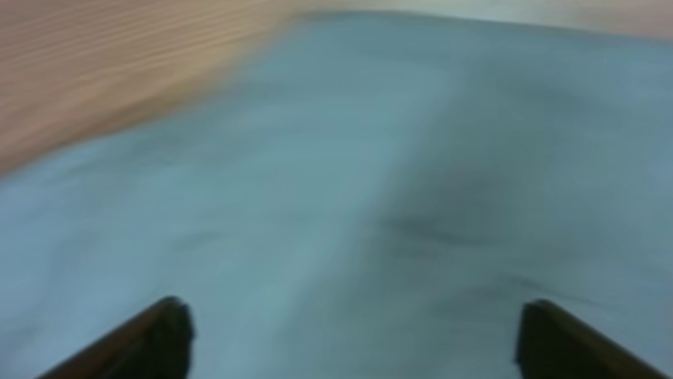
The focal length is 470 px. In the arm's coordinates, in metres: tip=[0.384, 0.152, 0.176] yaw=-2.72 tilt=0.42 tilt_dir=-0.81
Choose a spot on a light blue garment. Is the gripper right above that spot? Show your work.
Light blue garment: pixel (431, 172)
Spot straight below the gripper: (401, 203)
Offset right in the picture ≈ 0.017 m
Offset up in the picture ≈ 0.018 m
Picture right, in the arm's axes = (cos(yaw), sin(yaw)) = (cos(-2.72), sin(-2.72)) = (-0.912, -0.409)
Picture up, in the arm's axes = (-sin(yaw), cos(yaw)) = (0.409, -0.912)
Move = offset right * picture right + offset up * picture up = 0.017 * (-0.912, -0.409) + 0.018 * (0.409, -0.912) = (-0.008, -0.023) m
Target = tip + move = (0.384, 0.152) + (-0.008, -0.023) = (0.376, 0.129) m
Length of the move = sqrt((-0.008)^2 + (-0.023)^2) = 0.024 m
Lined up (within 0.02 m)? 0.024 >= 0.02, so no
